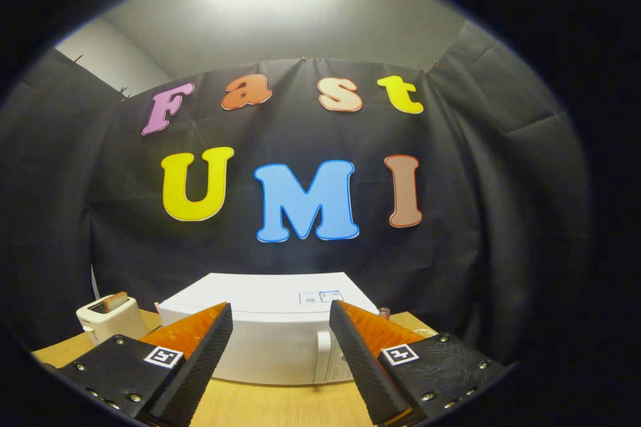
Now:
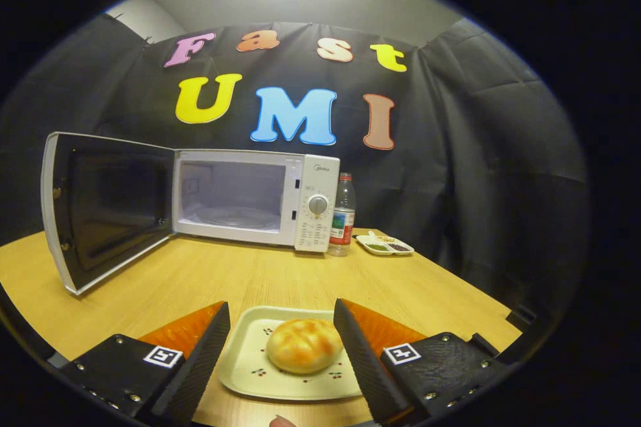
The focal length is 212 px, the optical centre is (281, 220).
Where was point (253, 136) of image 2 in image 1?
[260, 236]
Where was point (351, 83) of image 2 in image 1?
[367, 143]
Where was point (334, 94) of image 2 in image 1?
[350, 166]
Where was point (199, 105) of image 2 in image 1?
[189, 195]
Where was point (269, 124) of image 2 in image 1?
[277, 218]
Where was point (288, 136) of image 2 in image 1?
[302, 233]
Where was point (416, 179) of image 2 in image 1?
[448, 252]
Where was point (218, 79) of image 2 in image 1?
[206, 156]
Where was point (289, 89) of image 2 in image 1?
[294, 165]
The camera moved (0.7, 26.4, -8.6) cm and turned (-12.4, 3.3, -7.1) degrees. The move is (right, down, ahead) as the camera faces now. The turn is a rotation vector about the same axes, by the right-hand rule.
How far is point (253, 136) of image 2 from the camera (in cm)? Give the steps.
In image 1: (260, 236)
Lens distortion: too large to triangulate
Depth ~ 74.7 cm
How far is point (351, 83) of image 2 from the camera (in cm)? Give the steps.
In image 1: (367, 143)
Lens distortion: too large to triangulate
Depth ~ 67.5 cm
